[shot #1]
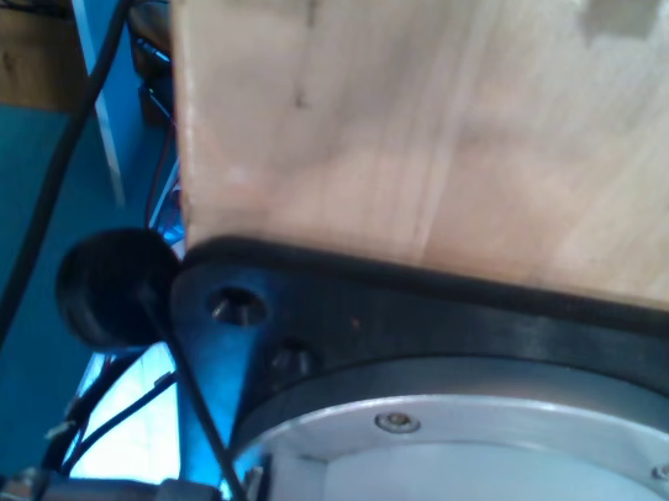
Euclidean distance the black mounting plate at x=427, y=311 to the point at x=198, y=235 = 41 millimeters
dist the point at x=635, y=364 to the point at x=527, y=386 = 18 millimeters
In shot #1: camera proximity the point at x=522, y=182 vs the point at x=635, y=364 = the point at x=522, y=182
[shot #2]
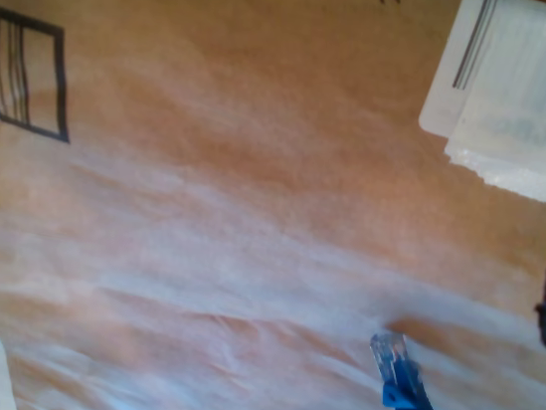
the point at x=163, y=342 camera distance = 273 millimeters
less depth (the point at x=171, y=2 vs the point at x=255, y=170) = the point at x=171, y=2
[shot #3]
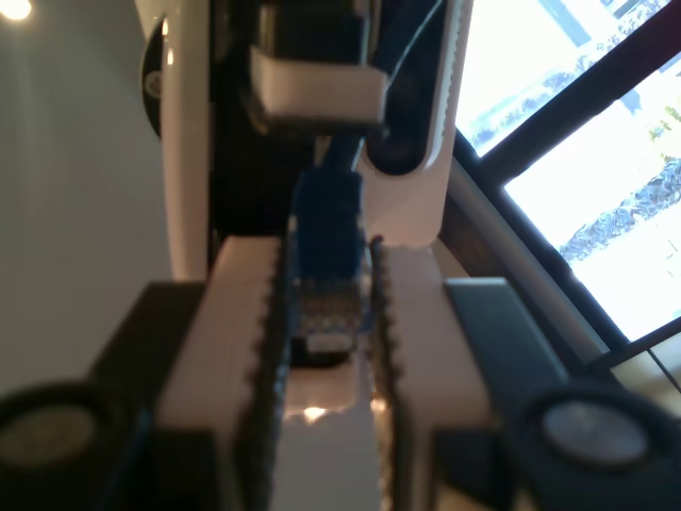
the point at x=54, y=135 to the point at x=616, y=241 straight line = 2320 millimeters
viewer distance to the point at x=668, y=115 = 2712 millimeters
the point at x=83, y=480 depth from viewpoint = 67 millimeters
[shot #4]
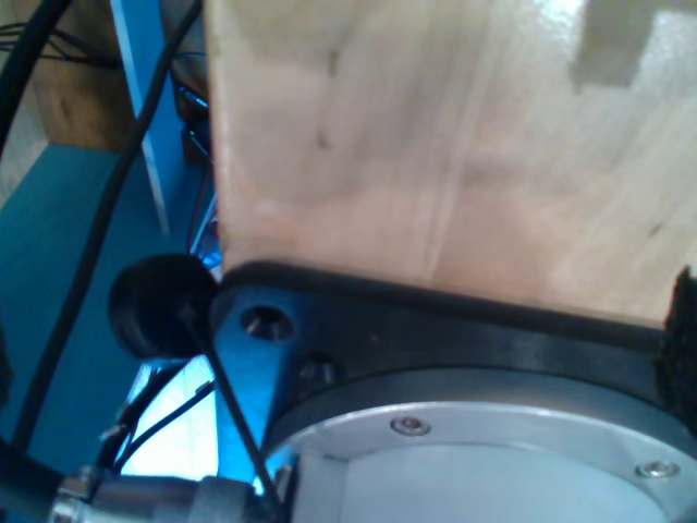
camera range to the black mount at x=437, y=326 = 124 millimeters
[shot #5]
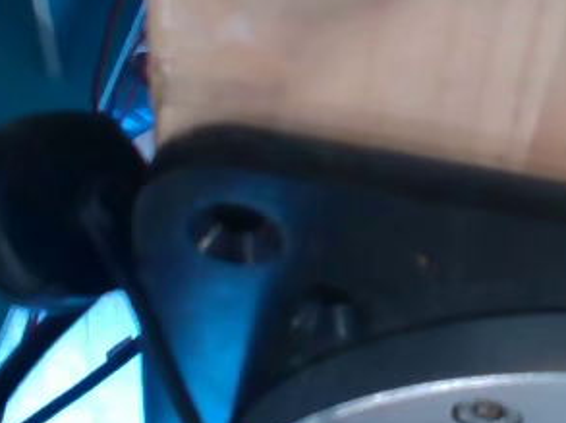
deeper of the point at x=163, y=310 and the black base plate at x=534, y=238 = the point at x=163, y=310
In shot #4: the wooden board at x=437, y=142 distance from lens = 102 millimeters
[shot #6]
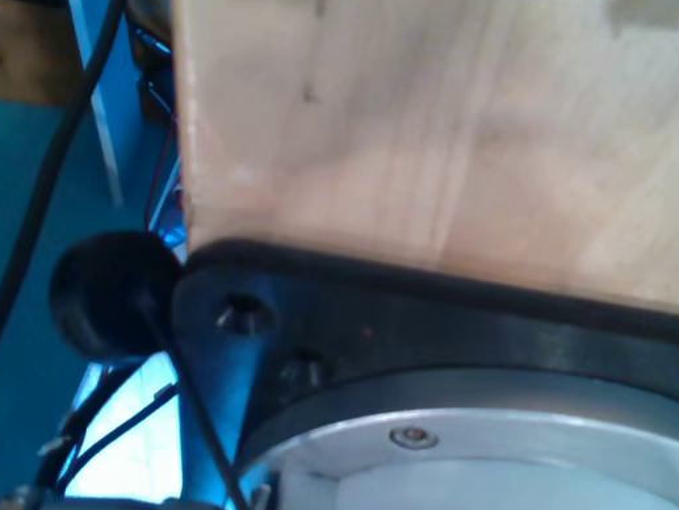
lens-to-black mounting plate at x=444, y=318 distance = 125 millimeters
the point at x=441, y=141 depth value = 107 millimeters
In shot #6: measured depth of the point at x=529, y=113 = 102 millimeters
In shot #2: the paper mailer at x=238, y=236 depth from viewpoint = 209 millimeters
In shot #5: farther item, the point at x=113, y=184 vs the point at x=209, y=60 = the point at x=113, y=184
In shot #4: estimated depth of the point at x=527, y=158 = 102 millimeters
